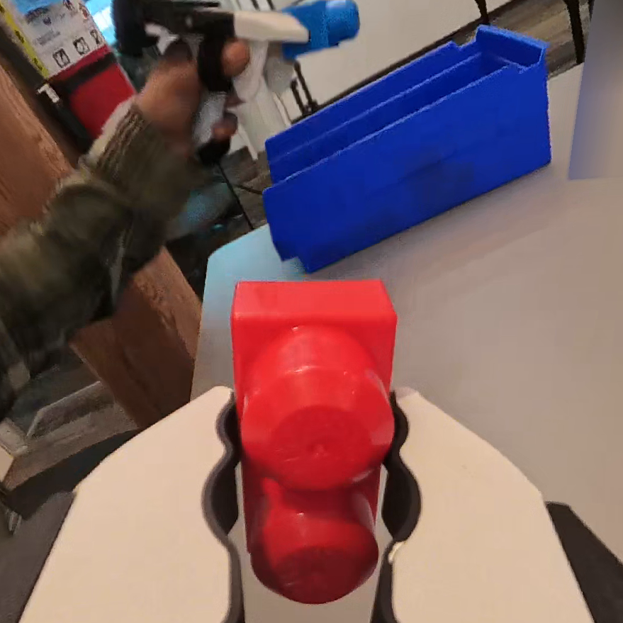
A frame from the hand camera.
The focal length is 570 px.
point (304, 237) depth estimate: 62.3 centimeters
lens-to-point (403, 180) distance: 60.0 centimeters
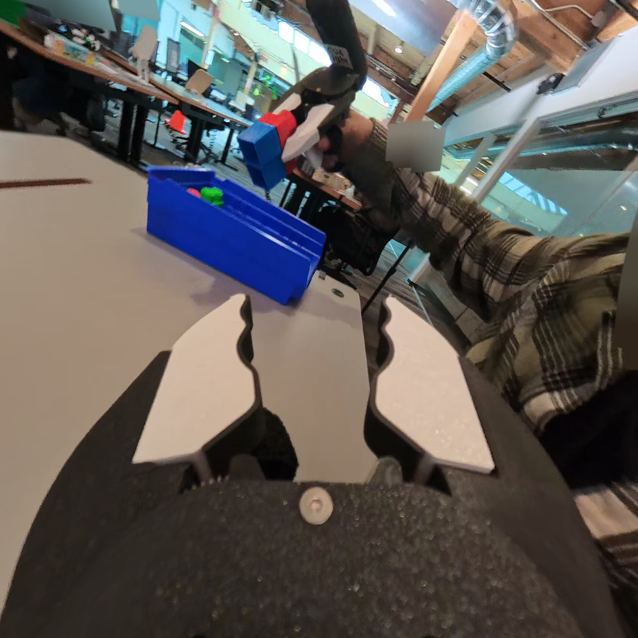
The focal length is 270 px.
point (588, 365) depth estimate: 26.1 centimeters
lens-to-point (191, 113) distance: 280.6 centimeters
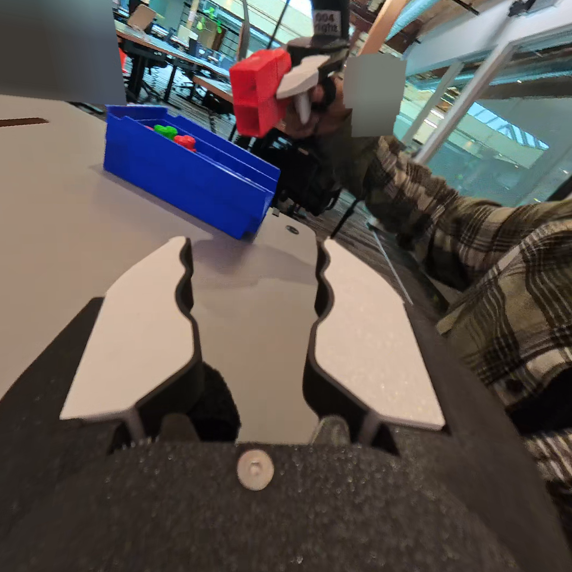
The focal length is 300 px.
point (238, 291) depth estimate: 40.3 centimeters
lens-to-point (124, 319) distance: 7.9 centimeters
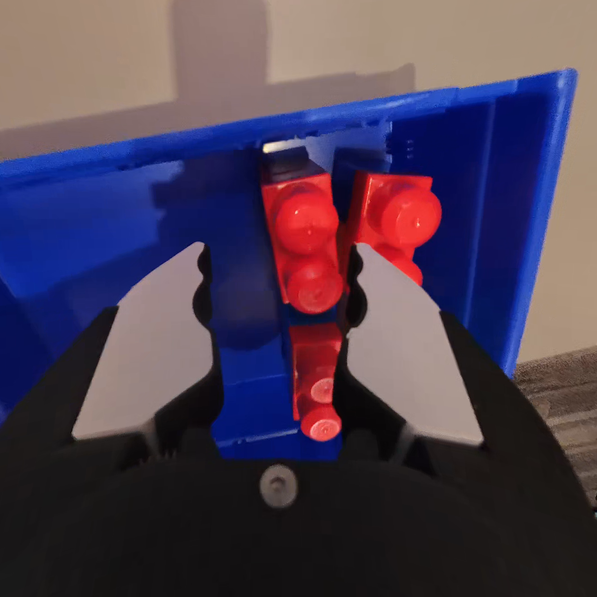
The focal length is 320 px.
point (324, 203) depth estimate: 12.4 centimeters
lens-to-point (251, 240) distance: 20.7 centimeters
